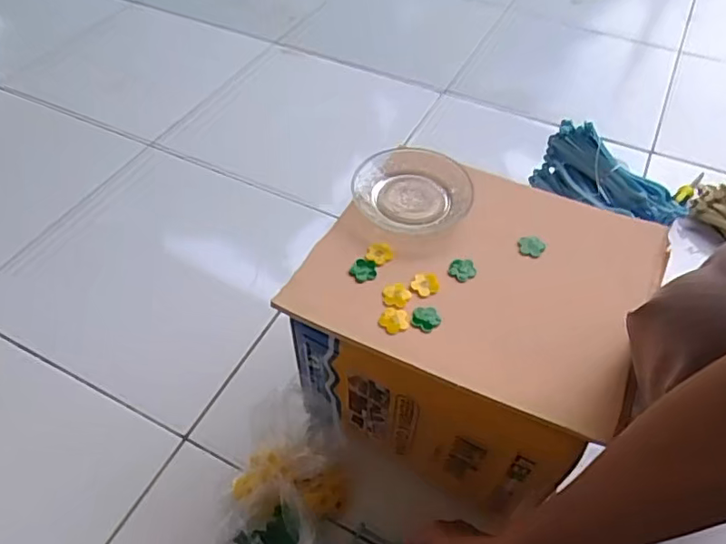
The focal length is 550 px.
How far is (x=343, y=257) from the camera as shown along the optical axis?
1.581 feet

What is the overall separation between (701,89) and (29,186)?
135.8 cm

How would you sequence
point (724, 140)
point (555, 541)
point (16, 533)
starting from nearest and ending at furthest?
point (555, 541), point (16, 533), point (724, 140)

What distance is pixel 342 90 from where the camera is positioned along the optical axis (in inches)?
54.69

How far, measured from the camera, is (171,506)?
67.1 centimetres

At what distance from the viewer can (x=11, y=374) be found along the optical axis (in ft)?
2.207

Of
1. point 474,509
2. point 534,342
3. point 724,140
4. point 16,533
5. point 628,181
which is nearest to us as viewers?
point 534,342

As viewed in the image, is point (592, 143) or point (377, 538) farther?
point (592, 143)

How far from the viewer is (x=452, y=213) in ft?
1.641

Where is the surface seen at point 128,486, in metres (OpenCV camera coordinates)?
(-0.309, 0.282, 0.718)

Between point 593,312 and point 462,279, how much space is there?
109 millimetres

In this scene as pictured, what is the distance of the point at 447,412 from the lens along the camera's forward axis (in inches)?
17.95

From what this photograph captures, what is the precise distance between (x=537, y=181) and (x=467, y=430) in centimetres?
49.5

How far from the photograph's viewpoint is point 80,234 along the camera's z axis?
84.6cm

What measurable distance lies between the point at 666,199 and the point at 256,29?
1374 millimetres

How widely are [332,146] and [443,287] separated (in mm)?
1244

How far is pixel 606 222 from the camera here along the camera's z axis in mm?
496

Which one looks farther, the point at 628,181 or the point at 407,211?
the point at 628,181

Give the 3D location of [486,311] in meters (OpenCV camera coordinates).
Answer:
(0.103, 0.033, 0.452)

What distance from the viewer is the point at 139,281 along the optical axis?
0.894 meters

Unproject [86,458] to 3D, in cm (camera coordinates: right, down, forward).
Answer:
(-35.7, 24.1, 70.4)

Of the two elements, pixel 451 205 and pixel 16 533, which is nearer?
pixel 451 205

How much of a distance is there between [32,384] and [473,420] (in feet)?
1.826
